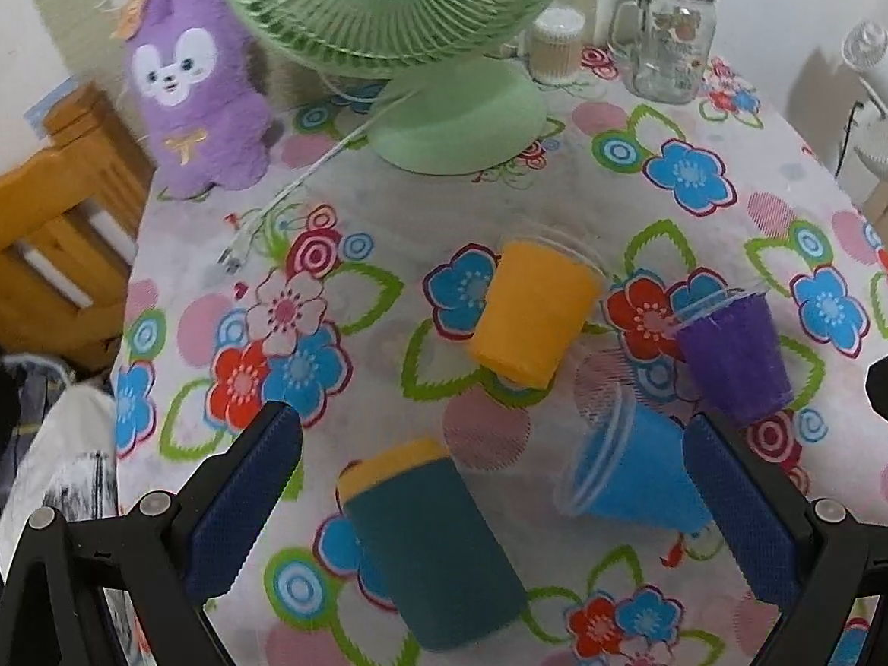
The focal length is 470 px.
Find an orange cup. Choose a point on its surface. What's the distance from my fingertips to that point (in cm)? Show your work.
Where the fingertips would meet: at (488, 392), depth ≈ 13.1 cm
Orange cup: at (532, 309), depth ≈ 26.6 cm
Forward = object depth - fingertip depth = 26.6 - 13.1 = 13.5 cm
Right of the fingertips ≈ 2.5 cm
Down from the fingertips ≈ -1.3 cm
Straight-line distance = √(forward² + right² + down²) = √(13.5² + 2.5² + (-1.3)²) = 13.8 cm
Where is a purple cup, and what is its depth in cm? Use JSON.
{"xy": [734, 354], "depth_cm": 24.1}
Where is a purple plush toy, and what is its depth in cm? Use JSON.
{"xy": [192, 84], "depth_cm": 32.6}
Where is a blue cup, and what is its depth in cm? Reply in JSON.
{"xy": [631, 483], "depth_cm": 20.5}
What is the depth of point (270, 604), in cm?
21.8
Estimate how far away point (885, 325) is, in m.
0.298
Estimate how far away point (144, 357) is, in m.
0.315
